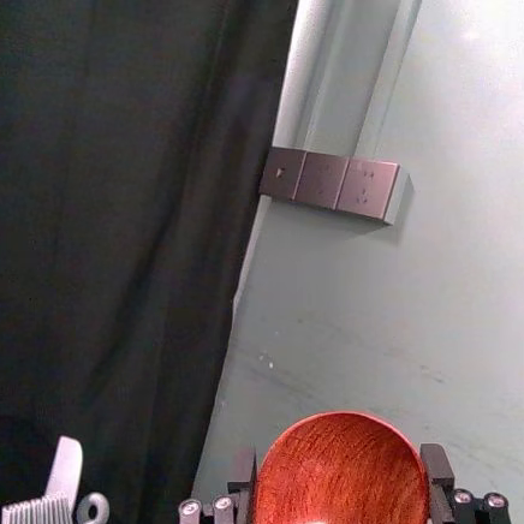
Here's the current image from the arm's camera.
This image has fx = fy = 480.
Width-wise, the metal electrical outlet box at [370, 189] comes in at 83 millimeters.
